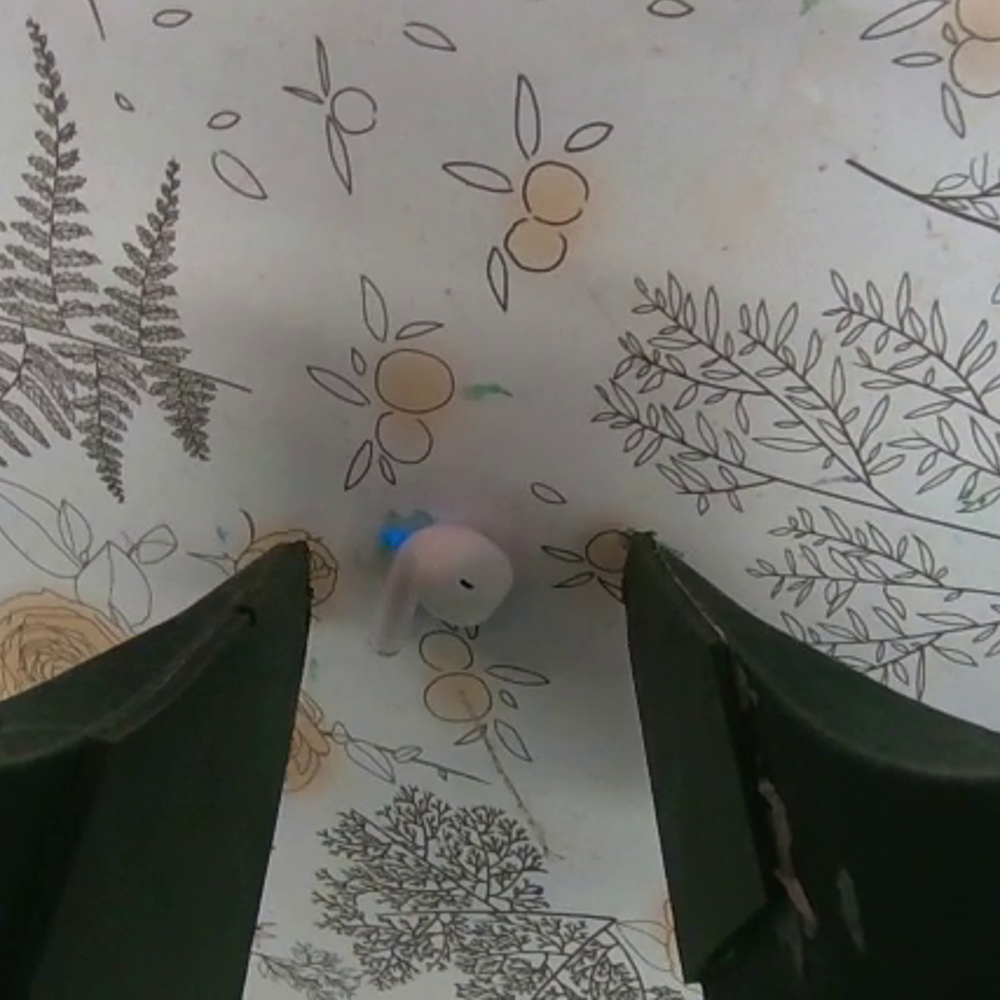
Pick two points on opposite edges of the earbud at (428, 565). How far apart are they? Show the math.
True size ≈ 1.7 cm
Edge pixels: (416, 532), (449, 622)
Size in the image = √((449 - 416)² + (622 - 532)²) = 96 px
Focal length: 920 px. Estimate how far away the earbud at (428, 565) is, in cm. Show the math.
Depth = focal length × true size / size in the image = 920 × 1.7 / 96 = 16.3 cm
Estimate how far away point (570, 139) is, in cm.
13.0
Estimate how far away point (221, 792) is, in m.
0.099
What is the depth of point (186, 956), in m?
0.088
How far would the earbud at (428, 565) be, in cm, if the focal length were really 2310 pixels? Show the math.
Depth = focal length × true size / size in the image = 2310 × 1.7 / 96 = 40.9 cm
